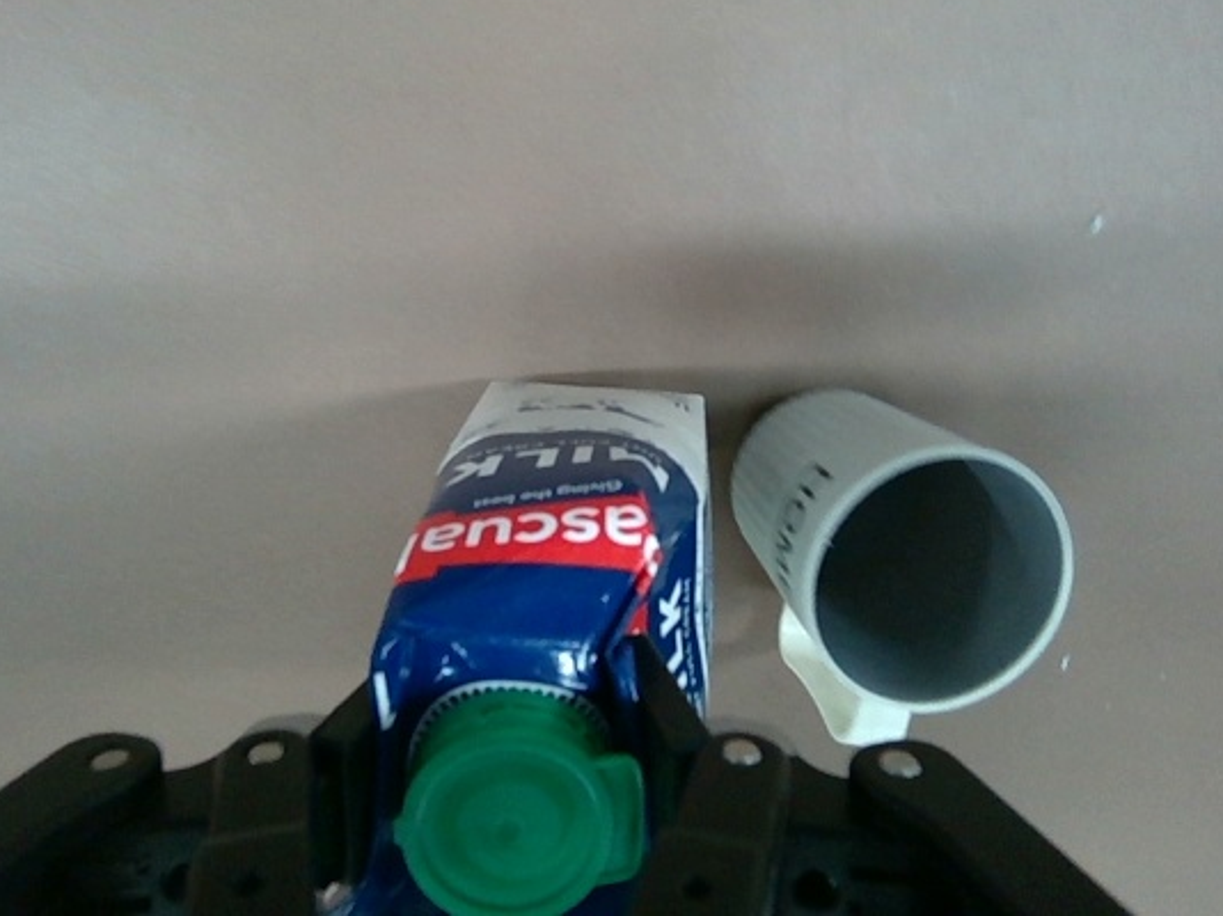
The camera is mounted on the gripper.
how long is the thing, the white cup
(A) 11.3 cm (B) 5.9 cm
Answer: (A) 11.3 cm
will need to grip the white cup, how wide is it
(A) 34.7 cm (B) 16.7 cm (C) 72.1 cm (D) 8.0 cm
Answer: (D) 8.0 cm
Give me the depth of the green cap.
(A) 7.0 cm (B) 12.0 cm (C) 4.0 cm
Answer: (B) 12.0 cm
